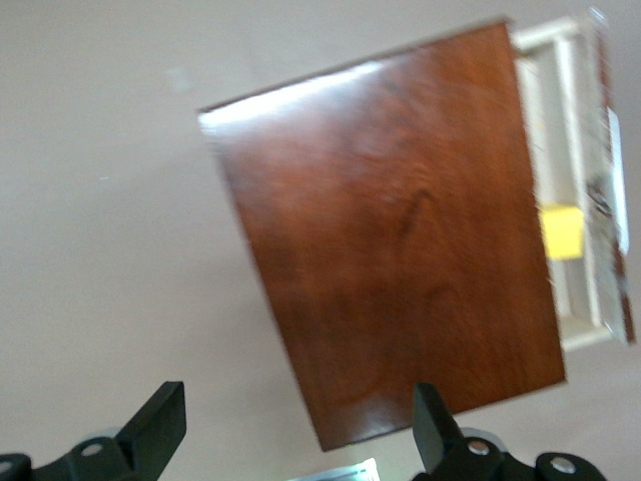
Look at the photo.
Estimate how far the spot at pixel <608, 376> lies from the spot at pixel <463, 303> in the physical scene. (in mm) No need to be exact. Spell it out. four hundred fifty-five millimetres
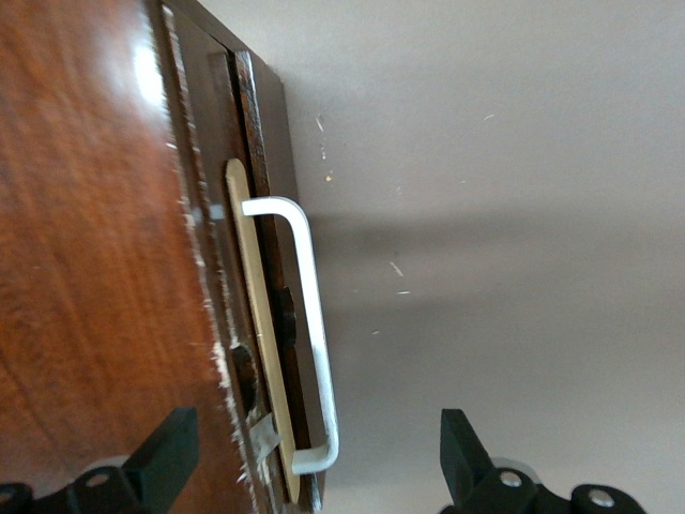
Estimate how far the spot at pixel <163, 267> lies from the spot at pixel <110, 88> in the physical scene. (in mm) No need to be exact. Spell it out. sixty-six millimetres
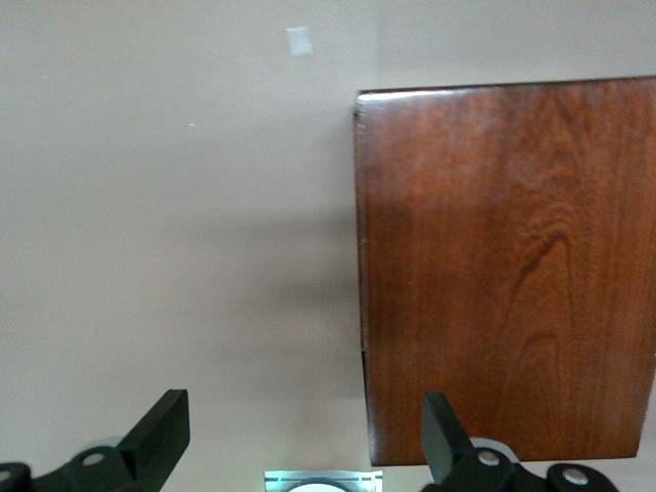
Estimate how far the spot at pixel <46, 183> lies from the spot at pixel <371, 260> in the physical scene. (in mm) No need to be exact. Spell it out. four hundred sixty-four millimetres
